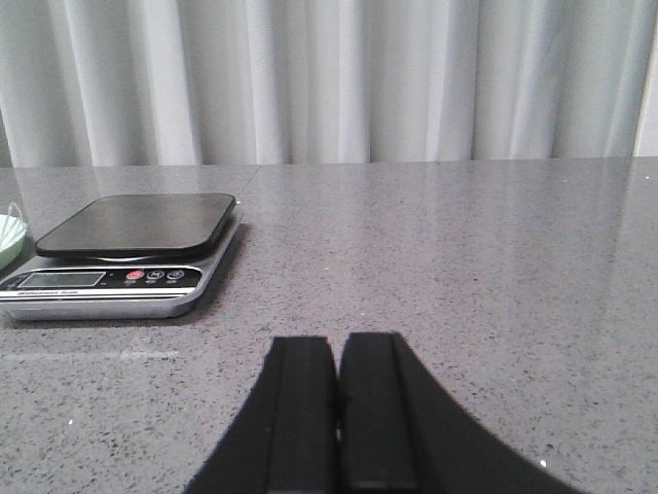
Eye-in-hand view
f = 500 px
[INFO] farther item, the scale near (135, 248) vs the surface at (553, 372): The scale near (135, 248).
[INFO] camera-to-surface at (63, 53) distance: 772 millimeters.
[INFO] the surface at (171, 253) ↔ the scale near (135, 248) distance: 27 millimeters.
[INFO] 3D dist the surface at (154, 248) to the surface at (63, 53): 553 millimeters.
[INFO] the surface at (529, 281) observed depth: 393 millimeters.
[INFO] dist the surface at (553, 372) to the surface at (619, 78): 626 millimeters.
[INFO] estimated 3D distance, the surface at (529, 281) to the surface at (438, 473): 358 millimeters.
